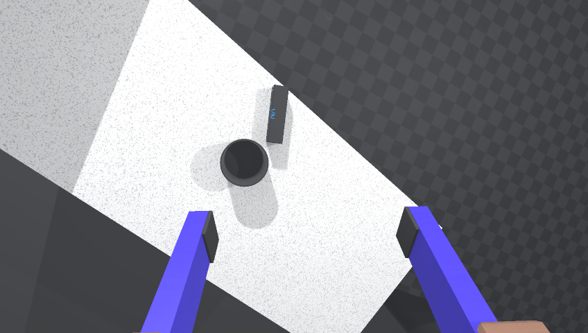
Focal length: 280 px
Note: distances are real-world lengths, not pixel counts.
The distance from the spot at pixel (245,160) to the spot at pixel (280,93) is 4 in.
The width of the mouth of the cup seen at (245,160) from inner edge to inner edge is 2 in.
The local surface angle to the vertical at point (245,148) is 90°.
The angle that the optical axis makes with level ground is 77°.
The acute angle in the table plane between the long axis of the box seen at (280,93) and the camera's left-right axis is 83°.
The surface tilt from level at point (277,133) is 0°.
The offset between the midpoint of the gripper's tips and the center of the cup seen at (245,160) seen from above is 1 in.
